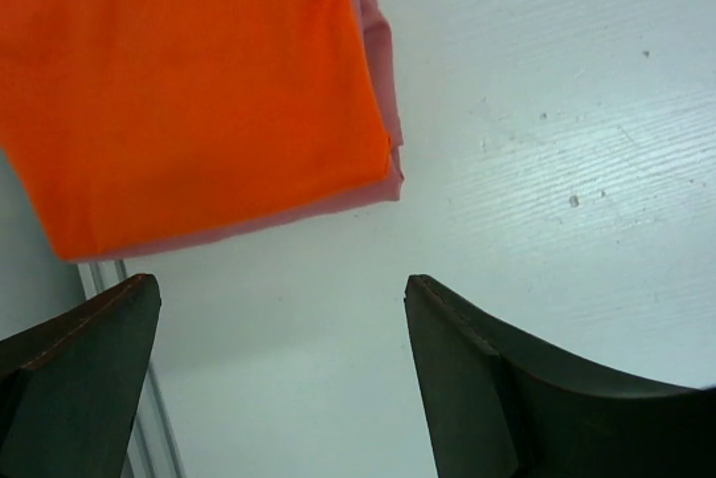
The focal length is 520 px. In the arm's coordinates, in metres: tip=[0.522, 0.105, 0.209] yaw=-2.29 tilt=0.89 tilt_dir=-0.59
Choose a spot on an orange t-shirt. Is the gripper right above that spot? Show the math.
Orange t-shirt: pixel (159, 60)
Going straight down, the gripper lands at: (339, 250)
Offset right in the image: about -0.095 m
Offset up in the image: about 0.112 m
Image right, in the arm's axes = (cos(yaw), sin(yaw)) = (cos(-2.29), sin(-2.29)) = (-0.659, -0.752)
Image up, in the arm's axes = (-sin(yaw), cos(yaw)) = (0.752, -0.659)
Move = offset right * image right + offset up * image up = -0.095 * (-0.659, -0.752) + 0.112 * (0.752, -0.659) = (0.147, -0.002) m
Target = tip + move = (0.522, 0.105) + (0.147, -0.002) = (0.669, 0.103) m
Distance to move = sqrt(0.147^2 + (-0.002)^2) = 0.147 m
Lined up (within 0.02 m)? 0.147 >= 0.02, so no
